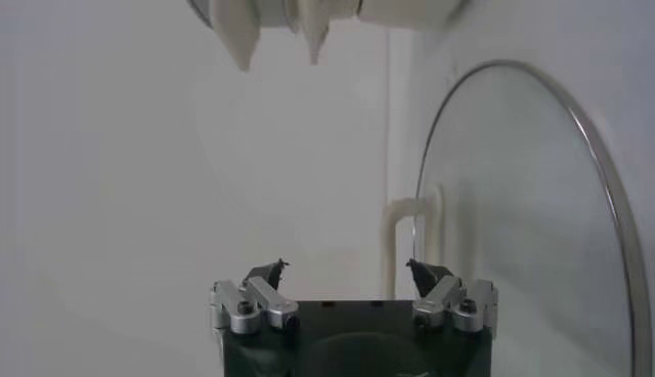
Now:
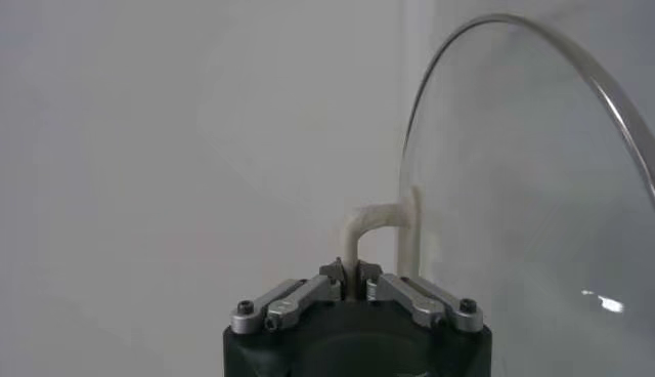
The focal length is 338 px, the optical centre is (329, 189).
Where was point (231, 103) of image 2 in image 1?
[229, 140]
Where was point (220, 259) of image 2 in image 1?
[211, 281]
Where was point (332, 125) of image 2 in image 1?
[317, 162]
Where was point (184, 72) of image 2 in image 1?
[188, 112]
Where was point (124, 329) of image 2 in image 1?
[117, 346]
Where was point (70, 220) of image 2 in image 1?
[74, 241]
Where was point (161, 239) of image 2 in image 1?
[157, 261]
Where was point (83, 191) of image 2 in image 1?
[89, 214]
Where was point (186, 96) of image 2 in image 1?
[189, 133]
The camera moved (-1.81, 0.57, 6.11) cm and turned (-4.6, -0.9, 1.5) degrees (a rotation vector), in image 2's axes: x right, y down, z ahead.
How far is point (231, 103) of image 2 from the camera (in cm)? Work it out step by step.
Same point in image 1: (229, 140)
Lens distortion: small
Corrected for the turn = (229, 140) rotated by (4.6, 0.9, -1.5) degrees = (232, 115)
Disparity in y = 115 − 103 = 12 px
Pixels from centre = 115 − 189 = -74 px
Depth = (focal length × move down − pixels from centre × move ahead) ÷ disparity = (338 × 0.57 − (-74) × 6.11) ÷ 12 = (192.66 − (-452.14)) ÷ 12 = 644.8 ÷ 12 = 53.7 cm
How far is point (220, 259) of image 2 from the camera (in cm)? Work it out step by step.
Same point in image 1: (211, 281)
Lens distortion: small
Corrected for the turn = (211, 281) rotated by (4.6, 0.9, -1.5) degrees = (221, 255)
Disparity in y = 255 − 259 = -4 px, too small to triangulate
Depth by eye ≈ 57.1 cm
